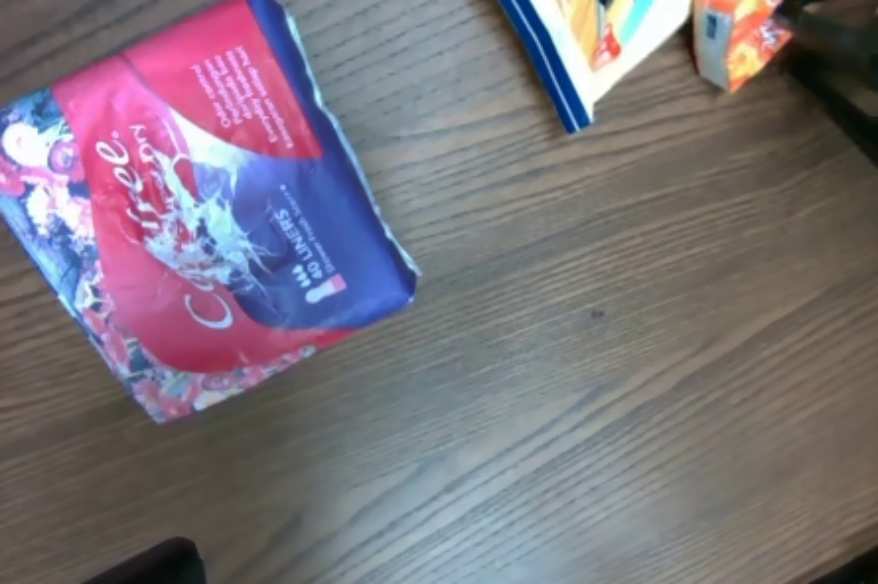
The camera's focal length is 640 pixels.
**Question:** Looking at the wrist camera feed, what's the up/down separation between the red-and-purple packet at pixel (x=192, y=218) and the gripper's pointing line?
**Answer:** Up 1.2cm

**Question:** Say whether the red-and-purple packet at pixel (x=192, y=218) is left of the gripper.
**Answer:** Yes

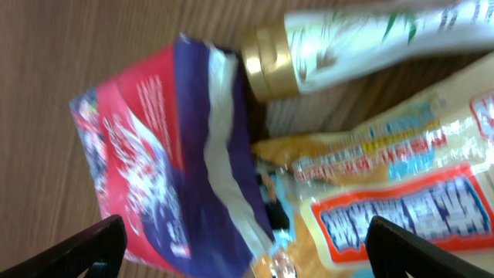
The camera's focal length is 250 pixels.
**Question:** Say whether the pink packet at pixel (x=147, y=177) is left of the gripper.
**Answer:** Yes

